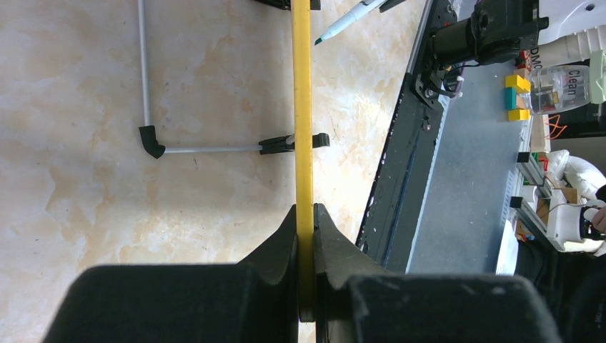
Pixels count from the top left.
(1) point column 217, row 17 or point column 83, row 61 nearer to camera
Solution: Point column 83, row 61
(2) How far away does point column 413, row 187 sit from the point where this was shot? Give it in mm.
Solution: About 474 mm
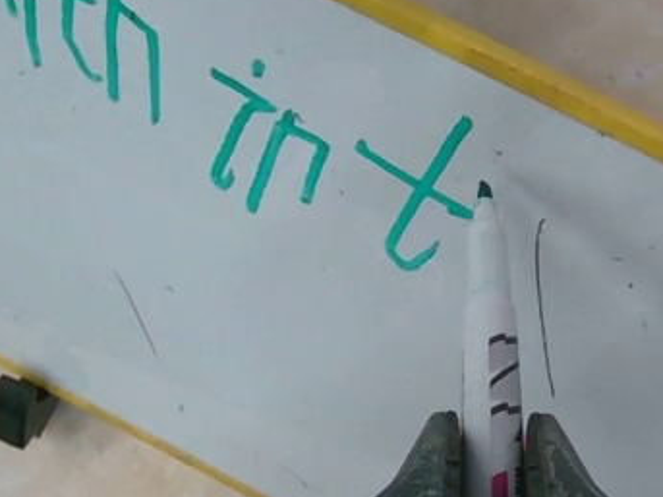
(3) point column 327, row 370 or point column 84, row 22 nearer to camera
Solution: Point column 84, row 22
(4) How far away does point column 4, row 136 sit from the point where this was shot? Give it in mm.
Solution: About 264 mm
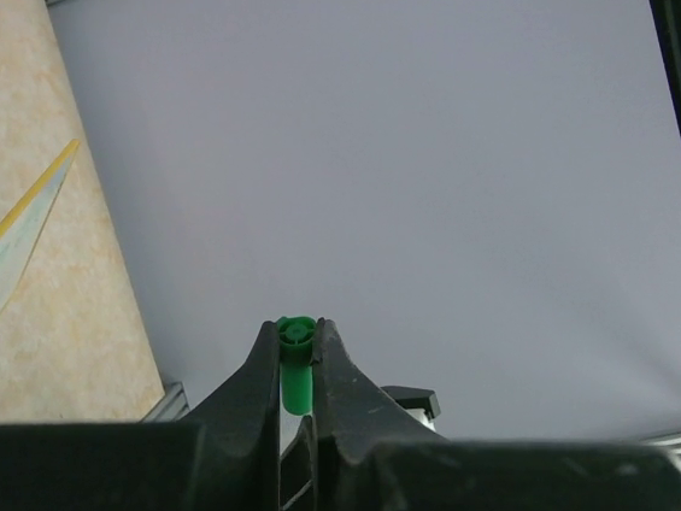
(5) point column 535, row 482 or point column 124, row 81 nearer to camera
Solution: Point column 535, row 482
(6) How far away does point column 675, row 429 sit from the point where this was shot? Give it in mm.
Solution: About 927 mm
